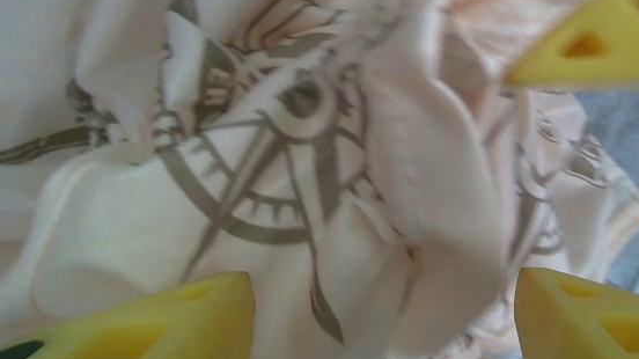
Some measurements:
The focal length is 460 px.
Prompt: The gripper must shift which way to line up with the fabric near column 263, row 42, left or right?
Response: left

